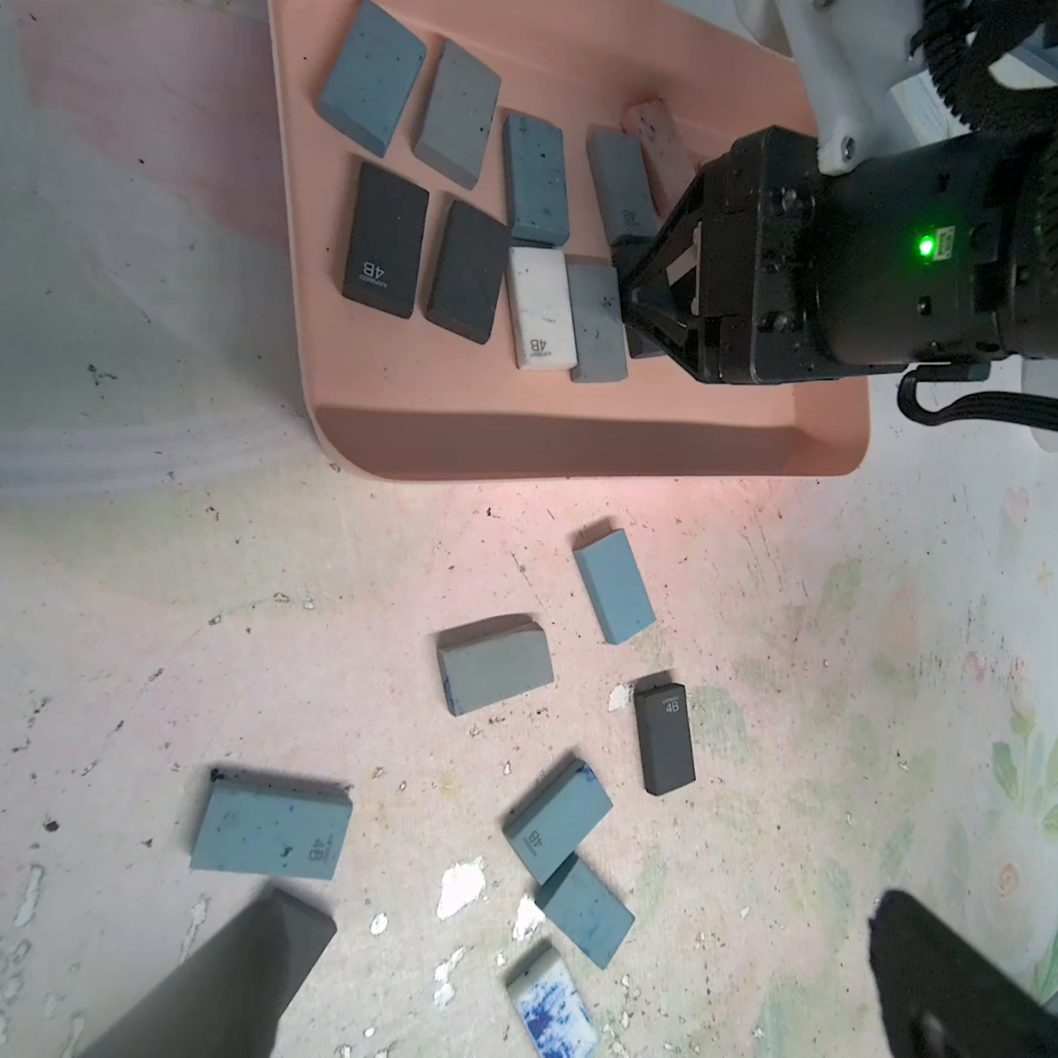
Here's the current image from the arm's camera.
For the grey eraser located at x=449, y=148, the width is 26 millimetres.
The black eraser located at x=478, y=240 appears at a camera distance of 236 millimetres.
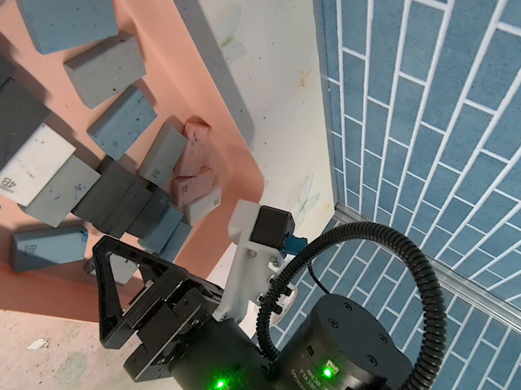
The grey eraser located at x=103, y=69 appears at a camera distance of 203 millimetres.
